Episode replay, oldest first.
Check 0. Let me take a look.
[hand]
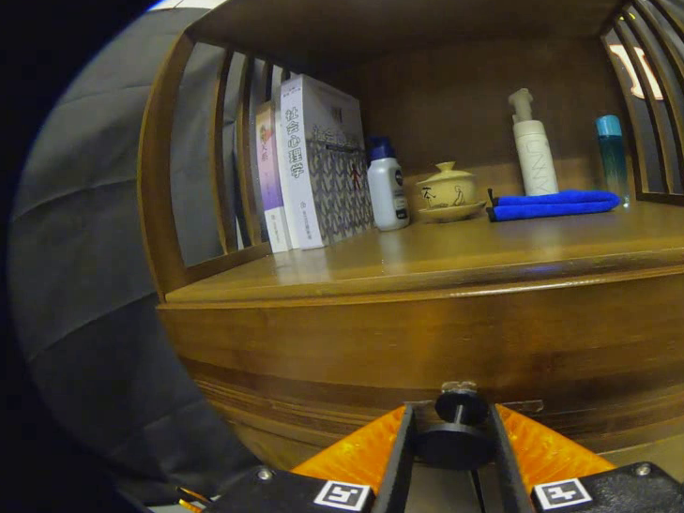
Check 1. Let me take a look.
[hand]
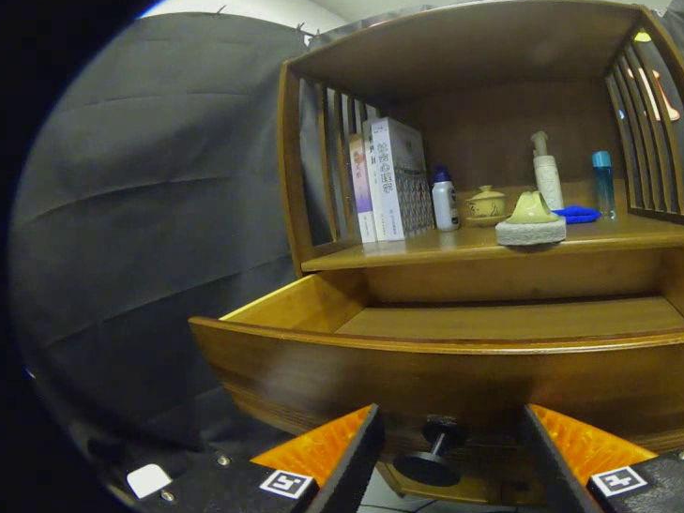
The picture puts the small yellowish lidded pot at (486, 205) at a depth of 49.6 cm.
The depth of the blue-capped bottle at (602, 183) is 38.8 cm.
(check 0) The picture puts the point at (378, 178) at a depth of 37.3 cm.
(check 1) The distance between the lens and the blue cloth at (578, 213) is 37.2 cm.
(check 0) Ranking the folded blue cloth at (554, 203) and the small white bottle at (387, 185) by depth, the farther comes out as the small white bottle.
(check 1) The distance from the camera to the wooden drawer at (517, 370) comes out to 10.5 cm.
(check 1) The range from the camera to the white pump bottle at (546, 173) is 45.7 cm.
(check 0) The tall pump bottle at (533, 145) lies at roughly 31.7 cm from the camera.
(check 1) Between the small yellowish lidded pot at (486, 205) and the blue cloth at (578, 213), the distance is 16.6 cm.
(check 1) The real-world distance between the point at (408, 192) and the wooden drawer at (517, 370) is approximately 49.3 cm.
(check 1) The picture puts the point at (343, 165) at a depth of 56.0 cm.
